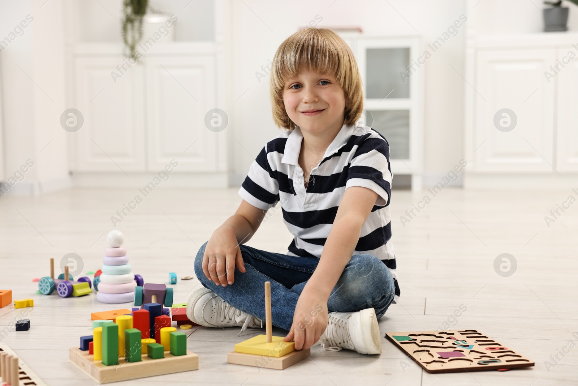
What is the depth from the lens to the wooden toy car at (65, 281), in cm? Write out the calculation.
Edge pixels: (38, 281), (90, 281)
True size across the view: about 11.3 cm
Size in the image = 90 - 38 = 52 px
Focal length: about 1500 px
Distance from the camera = focal length * true size / size in the image = 1500 * 11.3 / 52 = 326.0 cm
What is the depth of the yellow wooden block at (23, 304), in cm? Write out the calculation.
Edge pixels: (14, 304), (33, 302)
True size across the view: about 4.1 cm
Size in the image = sqrt((33 - 14)^2 + (304 - 302)^2) = 19 px
Distance from the camera = focal length * true size / size in the image = 1500 * 4.1 / 19 = 323.7 cm
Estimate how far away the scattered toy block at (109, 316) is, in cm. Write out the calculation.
Edge pixels: (91, 318), (131, 313)
True size across the view: about 8.3 cm
Size in the image = sqrt((131 - 91)^2 + (318 - 313)^2) = 40 px
Distance from the camera = focal length * true size / size in the image = 1500 * 8.3 / 40 = 311.3 cm
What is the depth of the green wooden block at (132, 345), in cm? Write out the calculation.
Edge pixels: (133, 328), (133, 362)
True size across the view: about 6.2 cm
Size in the image = 362 - 328 = 34 px
Distance from the camera = focal length * true size / size in the image = 1500 * 6.2 / 34 = 273.5 cm
